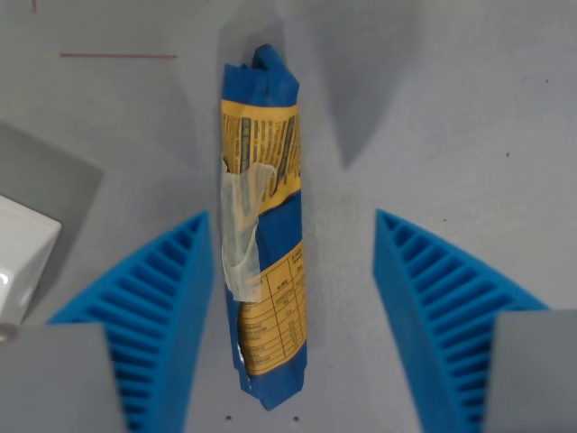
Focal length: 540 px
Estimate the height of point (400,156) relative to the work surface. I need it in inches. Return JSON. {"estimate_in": 0.0}
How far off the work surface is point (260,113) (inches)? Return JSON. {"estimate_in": 1.3}
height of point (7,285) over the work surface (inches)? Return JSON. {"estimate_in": 1.8}
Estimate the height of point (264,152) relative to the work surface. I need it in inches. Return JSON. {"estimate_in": 1.2}
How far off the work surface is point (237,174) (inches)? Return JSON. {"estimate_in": 1.3}
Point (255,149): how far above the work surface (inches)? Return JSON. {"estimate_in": 1.2}
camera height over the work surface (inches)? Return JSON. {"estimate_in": 8.7}
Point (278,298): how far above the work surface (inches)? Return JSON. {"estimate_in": 1.1}
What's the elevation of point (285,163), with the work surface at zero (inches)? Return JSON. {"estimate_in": 0.9}
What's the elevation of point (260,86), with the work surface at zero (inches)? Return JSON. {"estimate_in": 1.2}
